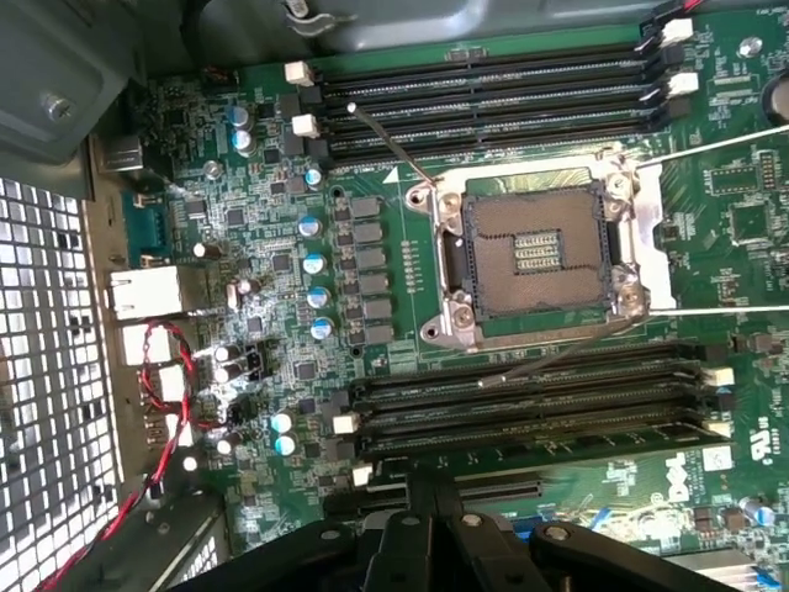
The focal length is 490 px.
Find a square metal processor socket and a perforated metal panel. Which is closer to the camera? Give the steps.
Square metal processor socket: pixel (539, 249), depth ≈ 20.2 cm
Perforated metal panel: pixel (49, 369), depth ≈ 14.0 cm
Compare the depths: 14.0 < 20.2
Answer: perforated metal panel
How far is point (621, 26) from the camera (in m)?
0.198
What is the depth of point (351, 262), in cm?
20.2
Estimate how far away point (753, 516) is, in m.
0.204
